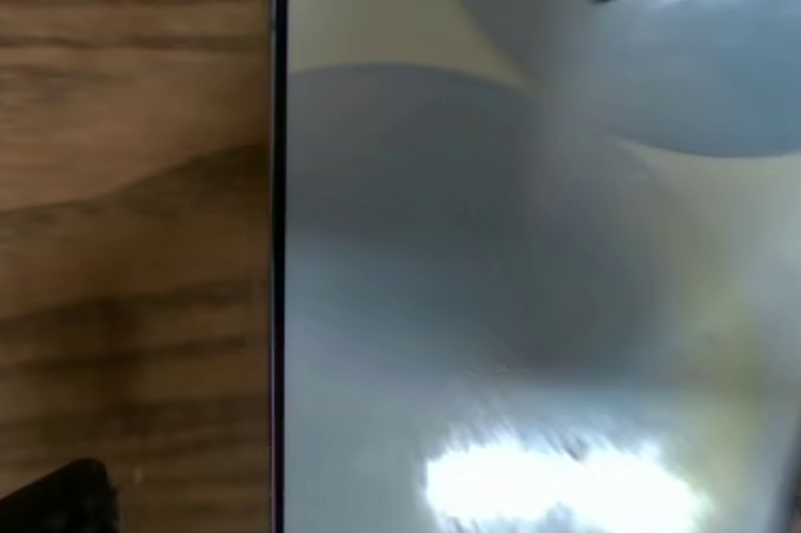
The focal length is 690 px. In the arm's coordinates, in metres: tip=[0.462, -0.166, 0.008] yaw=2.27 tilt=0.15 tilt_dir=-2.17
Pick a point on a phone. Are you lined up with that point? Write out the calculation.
Phone: at (597, 114)
Where the gripper would land: (441, 471)
Error right in the picture ~ 0.019 m
Error up in the picture ~ 0.052 m
Picture right, in the arm's axes = (cos(yaw), sin(yaw)) = (cos(2.27), sin(2.27)) = (-0.644, 0.765)
Picture up, in the arm's axes = (-sin(yaw), cos(yaw)) = (-0.765, -0.644)
Move = error right * picture right + error up * picture up = 0.019 * (-0.644, 0.765) + 0.052 * (-0.765, -0.644) = (-0.052, -0.019) m
Target = tip + move = (0.462, -0.166) + (-0.052, -0.019) = (0.410, -0.185) m
Distance to move = sqrt((-0.052)**2 + (-0.019)**2) = 0.055 m
Lined up (within 0.02 m)? 0.055 >= 0.02, so no
